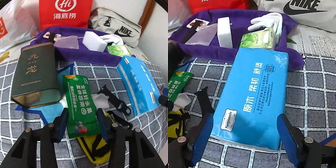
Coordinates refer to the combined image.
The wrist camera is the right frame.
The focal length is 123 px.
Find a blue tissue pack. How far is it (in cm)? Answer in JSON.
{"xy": [254, 96], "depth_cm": 15.3}
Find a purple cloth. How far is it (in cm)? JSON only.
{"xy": [206, 48], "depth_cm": 25.4}
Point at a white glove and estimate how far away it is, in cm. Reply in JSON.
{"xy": [268, 21], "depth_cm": 27.9}
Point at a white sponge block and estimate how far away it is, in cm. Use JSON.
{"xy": [225, 32], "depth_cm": 24.9}
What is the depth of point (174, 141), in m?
0.067
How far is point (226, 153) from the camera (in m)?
0.166
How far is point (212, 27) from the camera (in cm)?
34.6
